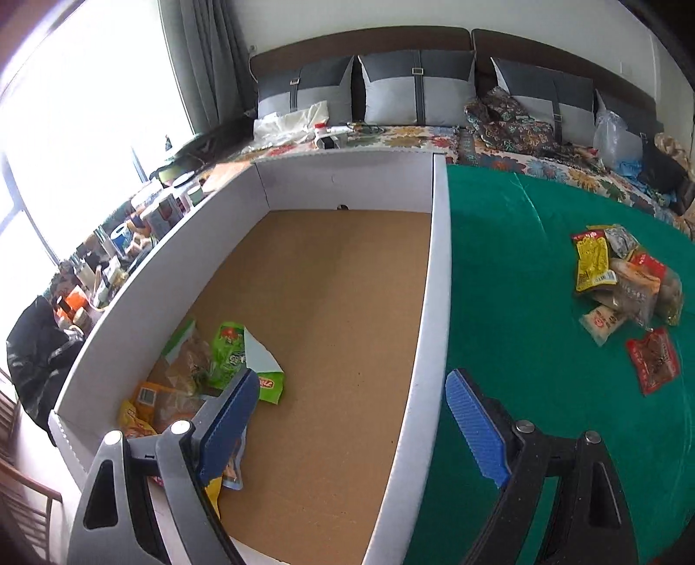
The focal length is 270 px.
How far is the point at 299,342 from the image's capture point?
10.25 inches

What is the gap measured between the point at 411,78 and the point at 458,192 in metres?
0.922

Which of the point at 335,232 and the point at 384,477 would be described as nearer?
the point at 384,477

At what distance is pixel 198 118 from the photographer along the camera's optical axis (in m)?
1.132

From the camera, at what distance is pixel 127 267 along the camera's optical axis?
496 millimetres

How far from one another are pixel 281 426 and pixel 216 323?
0.152 metres

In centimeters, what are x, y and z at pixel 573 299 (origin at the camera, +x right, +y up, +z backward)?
(26.9, -0.1, -24.2)

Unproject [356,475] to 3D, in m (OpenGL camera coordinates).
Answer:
(0.004, -0.132, -0.169)

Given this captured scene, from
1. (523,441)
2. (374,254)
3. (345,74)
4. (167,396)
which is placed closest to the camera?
(523,441)

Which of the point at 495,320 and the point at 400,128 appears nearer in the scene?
the point at 495,320

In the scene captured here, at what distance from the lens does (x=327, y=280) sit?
0.312 metres

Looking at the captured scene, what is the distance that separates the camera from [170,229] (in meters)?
0.637

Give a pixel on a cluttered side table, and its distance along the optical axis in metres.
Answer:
(126, 243), 0.586 metres

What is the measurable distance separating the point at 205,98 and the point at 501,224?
5.487 ft

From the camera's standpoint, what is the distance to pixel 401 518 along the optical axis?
6.9cm

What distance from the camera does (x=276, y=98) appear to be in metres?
1.068

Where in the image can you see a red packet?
[654,365]

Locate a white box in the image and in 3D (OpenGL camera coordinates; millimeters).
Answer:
[439, 278], at (50, 12, -146)

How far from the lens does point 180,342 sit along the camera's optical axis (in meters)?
0.256

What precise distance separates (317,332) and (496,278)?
0.213m
